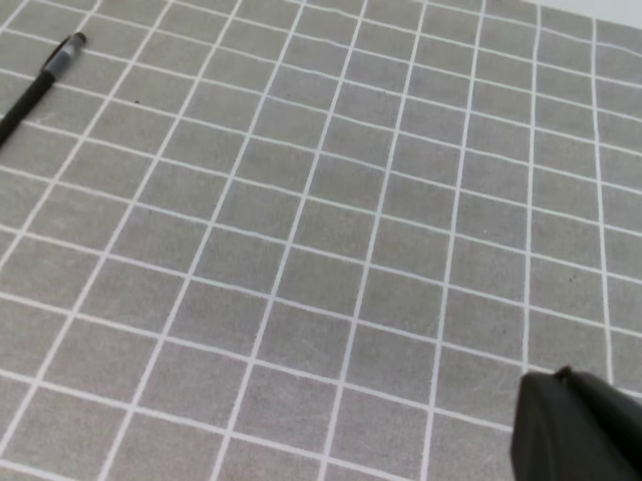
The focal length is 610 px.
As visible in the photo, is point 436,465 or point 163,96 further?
point 163,96

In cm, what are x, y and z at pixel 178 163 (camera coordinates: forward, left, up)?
(50.6, 10.9, 7.8)

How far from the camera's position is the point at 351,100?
22.88 inches

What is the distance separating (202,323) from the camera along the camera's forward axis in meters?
0.416

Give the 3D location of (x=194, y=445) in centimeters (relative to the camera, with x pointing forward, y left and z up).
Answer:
(36.5, 6.9, -11.2)

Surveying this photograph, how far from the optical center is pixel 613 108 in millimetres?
626

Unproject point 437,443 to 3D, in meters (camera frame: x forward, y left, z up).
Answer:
(0.385, -0.080, -0.116)

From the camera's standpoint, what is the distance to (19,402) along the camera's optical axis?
366mm

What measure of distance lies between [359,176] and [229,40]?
0.682 ft

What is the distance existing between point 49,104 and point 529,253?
0.416 meters

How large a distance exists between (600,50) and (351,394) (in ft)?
1.717

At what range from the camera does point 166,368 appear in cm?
39.3

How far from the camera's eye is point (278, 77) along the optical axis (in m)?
0.586

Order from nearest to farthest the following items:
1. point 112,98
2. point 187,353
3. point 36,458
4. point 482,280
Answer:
1. point 36,458
2. point 187,353
3. point 482,280
4. point 112,98

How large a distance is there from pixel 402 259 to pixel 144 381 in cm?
21.1

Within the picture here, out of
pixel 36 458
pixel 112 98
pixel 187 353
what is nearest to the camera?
pixel 36 458

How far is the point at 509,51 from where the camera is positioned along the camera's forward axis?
25.98 inches

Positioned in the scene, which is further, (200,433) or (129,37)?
(129,37)

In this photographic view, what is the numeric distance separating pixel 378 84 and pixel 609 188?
0.233 meters

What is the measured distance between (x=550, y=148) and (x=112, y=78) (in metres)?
0.408

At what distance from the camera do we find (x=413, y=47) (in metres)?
0.641

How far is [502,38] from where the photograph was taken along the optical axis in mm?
672

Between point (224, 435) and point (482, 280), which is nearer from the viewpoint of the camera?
point (224, 435)
